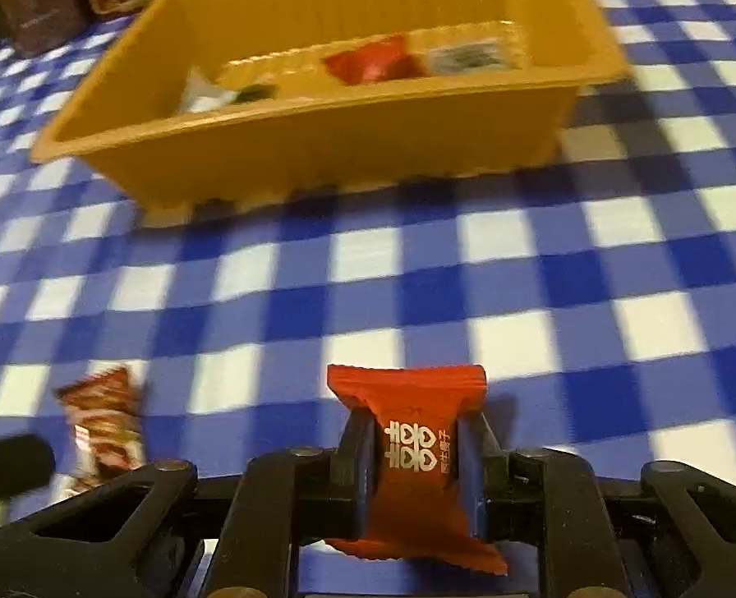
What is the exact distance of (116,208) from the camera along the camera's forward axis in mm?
325

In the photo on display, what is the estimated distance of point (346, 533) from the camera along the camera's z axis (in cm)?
9.1

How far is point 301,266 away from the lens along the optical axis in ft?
0.86

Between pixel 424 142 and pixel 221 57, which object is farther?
pixel 221 57

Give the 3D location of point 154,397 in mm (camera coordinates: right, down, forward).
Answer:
(-86, 40, 234)

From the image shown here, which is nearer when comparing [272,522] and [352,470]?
[272,522]

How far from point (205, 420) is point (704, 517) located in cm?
18.7

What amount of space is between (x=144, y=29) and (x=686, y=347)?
0.35m

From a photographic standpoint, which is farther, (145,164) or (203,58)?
(203,58)

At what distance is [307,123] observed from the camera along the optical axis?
0.24 metres

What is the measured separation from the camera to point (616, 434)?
0.18 m

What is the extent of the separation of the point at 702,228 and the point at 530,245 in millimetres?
75

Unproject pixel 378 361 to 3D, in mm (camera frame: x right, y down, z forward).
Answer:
(4, 22, 222)

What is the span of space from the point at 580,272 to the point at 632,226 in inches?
1.37

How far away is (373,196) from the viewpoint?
11.07 inches

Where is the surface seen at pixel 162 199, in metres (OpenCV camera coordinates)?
(-0.108, -0.051, 0.305)

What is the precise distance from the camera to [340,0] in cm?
37.7

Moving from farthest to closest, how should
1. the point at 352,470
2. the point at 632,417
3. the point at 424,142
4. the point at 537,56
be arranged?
the point at 537,56
the point at 424,142
the point at 632,417
the point at 352,470

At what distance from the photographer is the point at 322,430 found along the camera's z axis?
0.21m

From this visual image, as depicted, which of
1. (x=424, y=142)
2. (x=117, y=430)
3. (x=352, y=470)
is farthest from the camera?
(x=424, y=142)

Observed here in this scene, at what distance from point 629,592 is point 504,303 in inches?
6.82

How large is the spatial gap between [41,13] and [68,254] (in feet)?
1.20

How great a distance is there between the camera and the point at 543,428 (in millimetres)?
190
